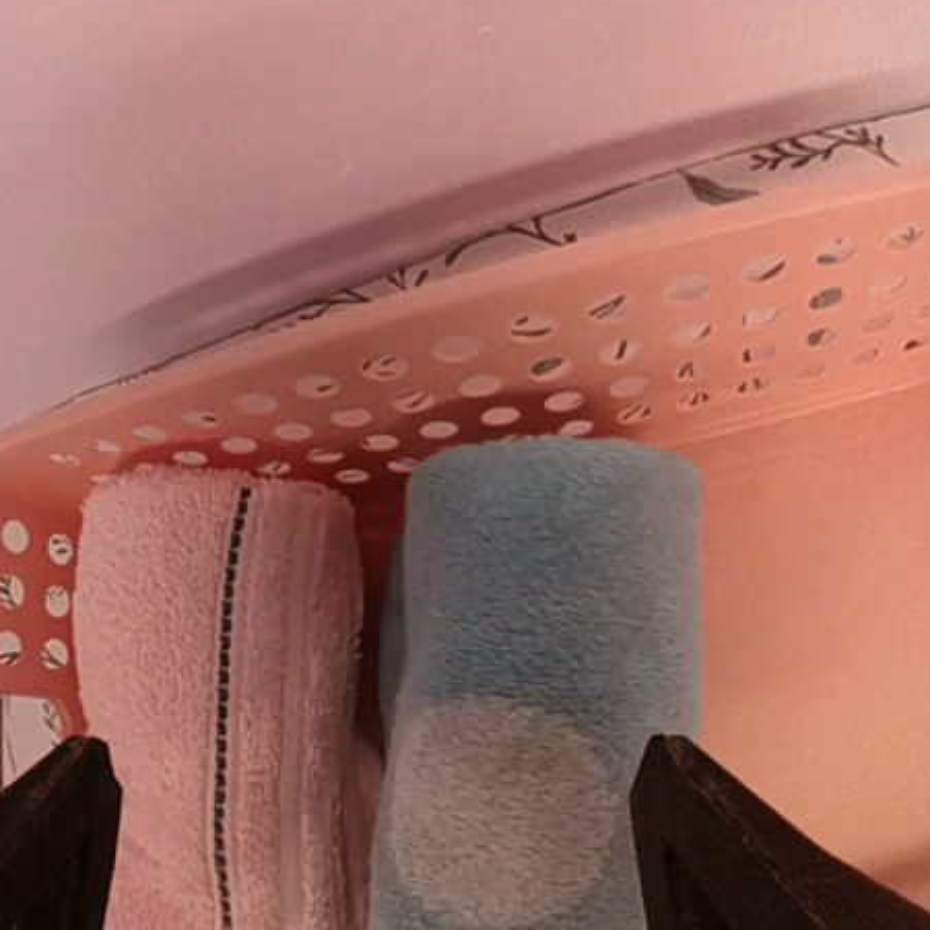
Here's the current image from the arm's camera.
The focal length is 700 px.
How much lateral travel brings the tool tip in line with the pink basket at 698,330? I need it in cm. right: 6.4
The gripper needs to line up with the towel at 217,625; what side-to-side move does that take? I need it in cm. left: 3.3
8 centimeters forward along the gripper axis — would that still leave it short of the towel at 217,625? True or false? false
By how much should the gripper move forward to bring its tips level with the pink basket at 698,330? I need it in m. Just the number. 0.062
